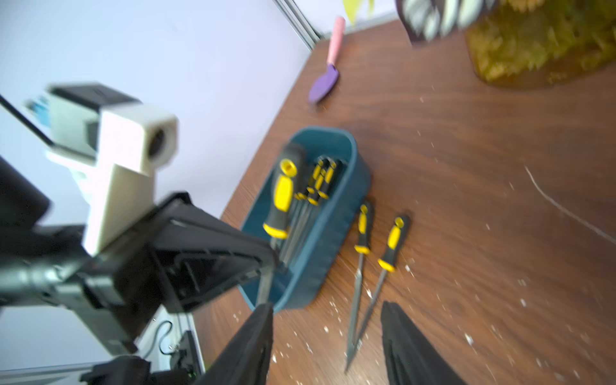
What's the lateral misalignment of the thin shaft at 383,273 relative to the jaws? No need to be exact.
Right 73 mm
How far forward, along the gripper's axis, is the dark teal storage box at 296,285 from the tips of the jaws? No need to be exact.
Approx. 117 mm
Give the lateral move that would center the gripper on the dark teal storage box. No need to be exact.
Left 28 mm
Estimate how far from the lens the thin shaft at 383,273 is. No need to be exact.
Approx. 251 mm
